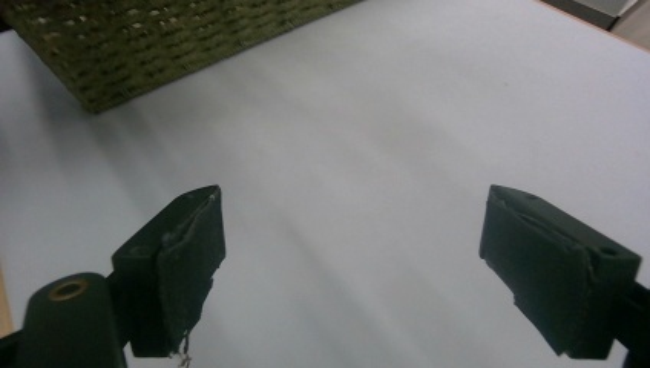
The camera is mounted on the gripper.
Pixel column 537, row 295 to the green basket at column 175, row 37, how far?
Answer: Straight line: 0.29 m.
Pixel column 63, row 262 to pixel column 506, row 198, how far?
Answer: Straight line: 0.24 m.
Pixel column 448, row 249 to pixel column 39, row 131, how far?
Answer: Straight line: 0.32 m.
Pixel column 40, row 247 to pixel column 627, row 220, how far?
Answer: Straight line: 0.37 m.
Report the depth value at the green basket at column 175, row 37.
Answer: It's roughly 0.26 m from the lens.
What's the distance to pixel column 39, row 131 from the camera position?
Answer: Estimated at 0.26 m.
